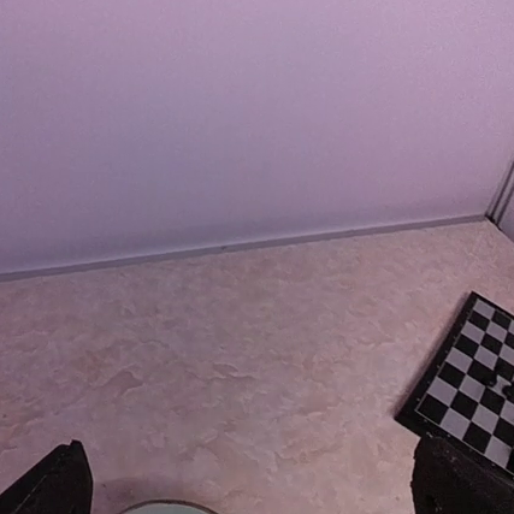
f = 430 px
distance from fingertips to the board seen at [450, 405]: 42.4 cm
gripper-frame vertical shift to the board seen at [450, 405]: down 25.1 cm
